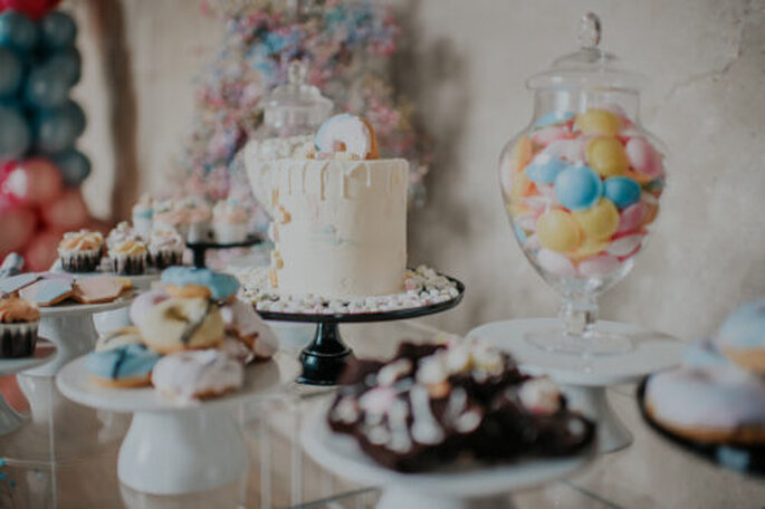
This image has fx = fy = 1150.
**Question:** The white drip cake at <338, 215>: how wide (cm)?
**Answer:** 17.5cm

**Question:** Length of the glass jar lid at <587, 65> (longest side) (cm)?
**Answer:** 12.8cm

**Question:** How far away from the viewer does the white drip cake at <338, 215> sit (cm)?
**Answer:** 145.8cm

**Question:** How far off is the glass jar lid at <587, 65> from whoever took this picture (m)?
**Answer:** 1.268m

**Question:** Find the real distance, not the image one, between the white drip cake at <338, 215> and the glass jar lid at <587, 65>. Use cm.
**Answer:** 37.6cm

